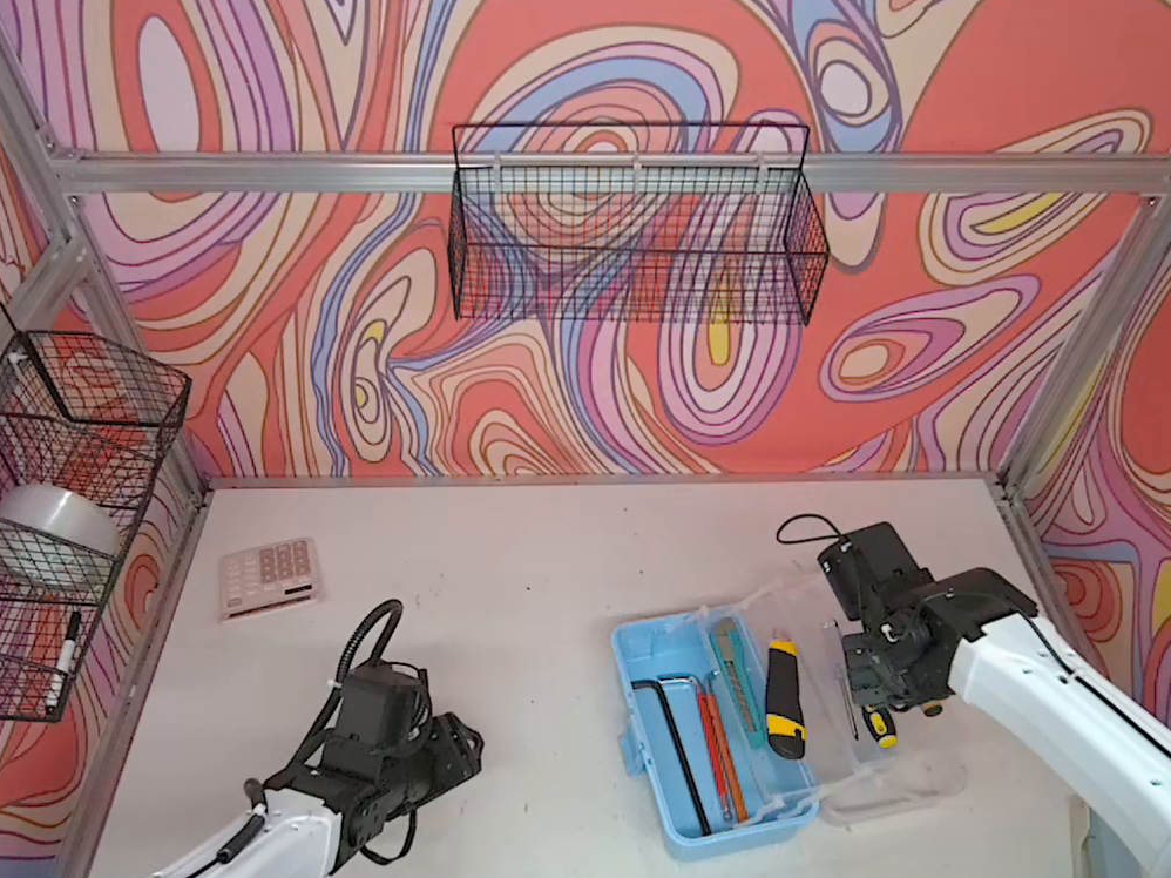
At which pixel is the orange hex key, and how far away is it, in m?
(733, 781), 0.936 m
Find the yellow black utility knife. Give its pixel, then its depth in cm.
(786, 736), 88.6 cm
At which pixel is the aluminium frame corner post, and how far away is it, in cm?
(1101, 349), 108.9 cm
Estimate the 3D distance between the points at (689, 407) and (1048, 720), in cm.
75.9
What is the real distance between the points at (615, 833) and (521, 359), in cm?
60.9
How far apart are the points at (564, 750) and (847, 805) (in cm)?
30.7
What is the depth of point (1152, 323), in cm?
100.4
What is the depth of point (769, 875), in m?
0.875
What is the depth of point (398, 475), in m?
1.261
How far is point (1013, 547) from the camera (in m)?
1.180
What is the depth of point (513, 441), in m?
1.234
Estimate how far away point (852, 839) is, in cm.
90.6
